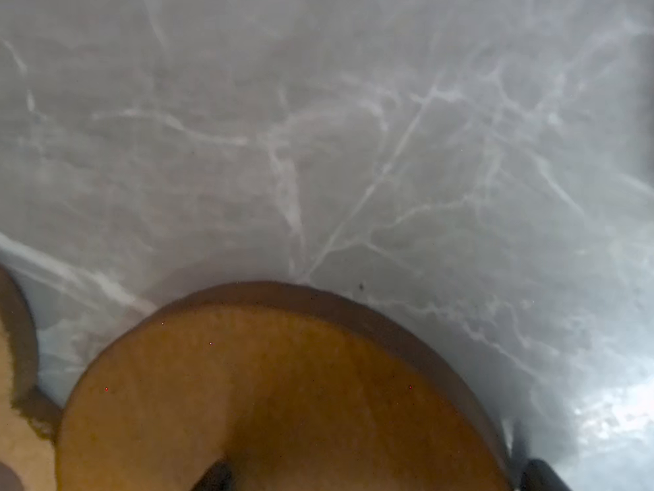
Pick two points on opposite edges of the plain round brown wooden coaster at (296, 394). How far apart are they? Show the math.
Real size ≈ 10.0 cm
Edges: (57, 459), (505, 459)
Size in the image = 505 − 57 = 448 px
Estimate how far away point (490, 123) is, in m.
0.08
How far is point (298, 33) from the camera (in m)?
0.08
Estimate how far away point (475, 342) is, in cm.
9.1
